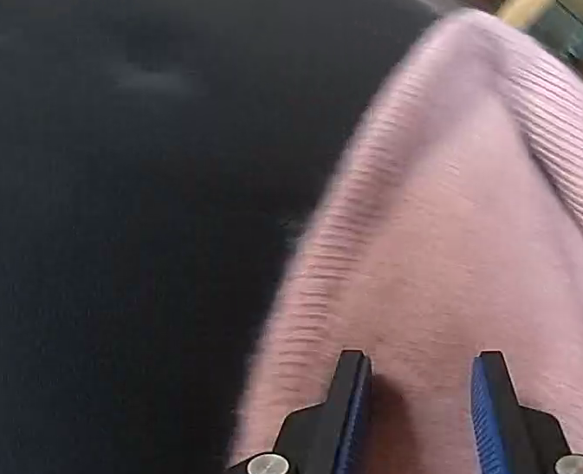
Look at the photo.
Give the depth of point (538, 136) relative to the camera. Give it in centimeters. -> 20.9
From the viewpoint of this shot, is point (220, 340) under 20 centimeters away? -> Yes.
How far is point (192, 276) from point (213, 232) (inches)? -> 0.6
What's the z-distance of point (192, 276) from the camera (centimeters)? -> 13.5
